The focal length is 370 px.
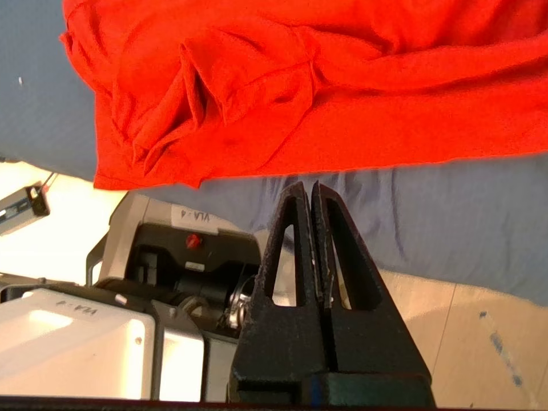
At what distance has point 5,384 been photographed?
30.0cm

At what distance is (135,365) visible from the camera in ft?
1.45

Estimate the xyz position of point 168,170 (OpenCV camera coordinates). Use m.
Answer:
(-0.092, -0.031, 0.318)

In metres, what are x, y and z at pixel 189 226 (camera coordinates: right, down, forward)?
(-0.170, 0.041, 0.737)

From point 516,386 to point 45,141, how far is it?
1.03 meters

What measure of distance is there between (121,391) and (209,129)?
344 millimetres

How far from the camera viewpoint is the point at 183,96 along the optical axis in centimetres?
28.0

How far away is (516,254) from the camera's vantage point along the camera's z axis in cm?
27.7

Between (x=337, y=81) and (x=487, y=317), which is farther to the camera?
(x=487, y=317)

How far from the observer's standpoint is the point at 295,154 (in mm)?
288

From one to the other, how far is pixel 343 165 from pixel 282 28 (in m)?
0.10

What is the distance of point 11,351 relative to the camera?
341 mm

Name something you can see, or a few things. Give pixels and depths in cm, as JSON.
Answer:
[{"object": "garment", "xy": [309, 85], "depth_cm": 25.7}]

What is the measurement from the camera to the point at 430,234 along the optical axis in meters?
0.28

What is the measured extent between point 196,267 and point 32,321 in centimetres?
34.0

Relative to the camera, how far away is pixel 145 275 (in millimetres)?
831

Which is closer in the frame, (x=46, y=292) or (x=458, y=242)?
(x=458, y=242)

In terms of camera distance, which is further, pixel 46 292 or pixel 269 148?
pixel 46 292
